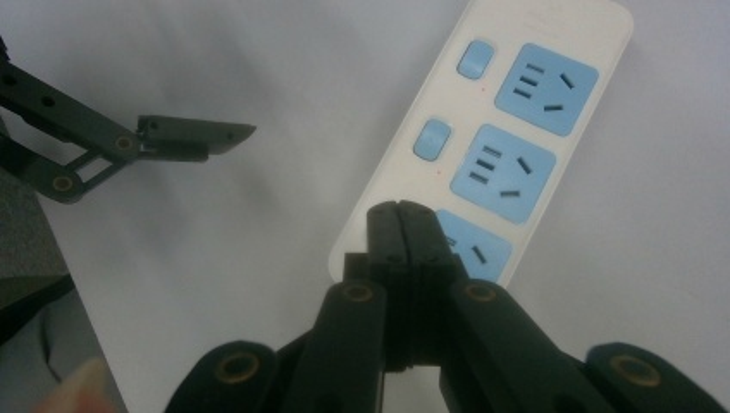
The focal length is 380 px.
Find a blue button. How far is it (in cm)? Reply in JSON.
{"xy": [479, 52], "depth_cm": 16.6}
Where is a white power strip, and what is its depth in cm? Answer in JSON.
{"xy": [482, 147], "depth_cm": 15.9}
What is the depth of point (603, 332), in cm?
16.9
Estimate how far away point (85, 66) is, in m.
0.223
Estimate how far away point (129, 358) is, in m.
0.191
